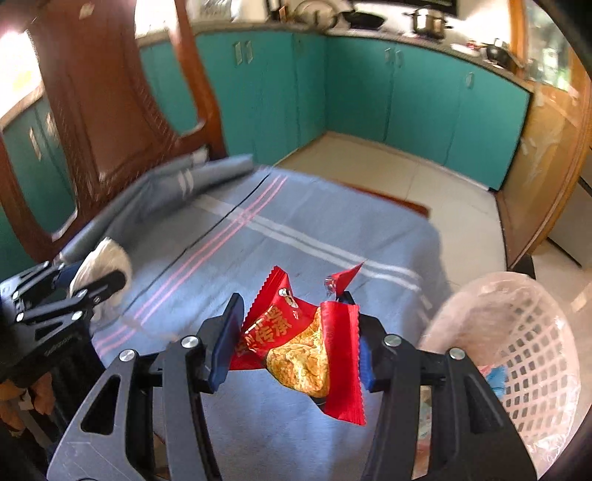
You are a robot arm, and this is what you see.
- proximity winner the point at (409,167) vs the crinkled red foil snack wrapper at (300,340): crinkled red foil snack wrapper at (300,340)
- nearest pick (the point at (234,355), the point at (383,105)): point at (234,355)
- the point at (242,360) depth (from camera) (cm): 9
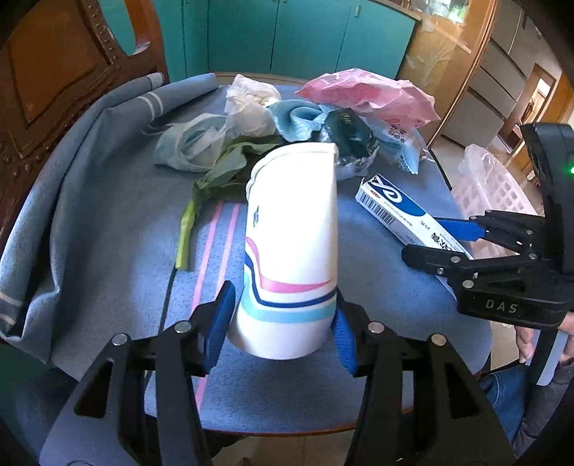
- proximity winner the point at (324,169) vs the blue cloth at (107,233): point at (324,169)
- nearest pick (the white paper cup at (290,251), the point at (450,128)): white paper cup at (290,251)
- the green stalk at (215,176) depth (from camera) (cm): 14
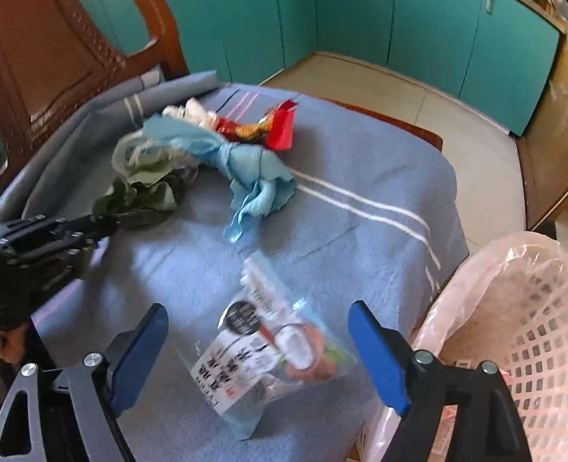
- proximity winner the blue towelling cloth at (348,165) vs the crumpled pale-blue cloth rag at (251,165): crumpled pale-blue cloth rag
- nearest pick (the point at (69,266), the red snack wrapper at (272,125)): point at (69,266)
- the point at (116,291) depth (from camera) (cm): 18
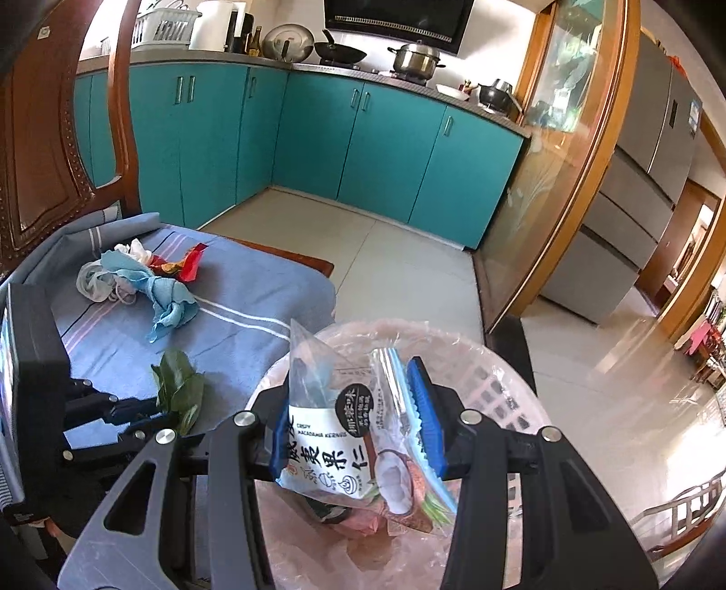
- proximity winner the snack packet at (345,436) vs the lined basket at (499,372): snack packet
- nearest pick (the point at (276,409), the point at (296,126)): point at (276,409)
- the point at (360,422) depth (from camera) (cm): 9
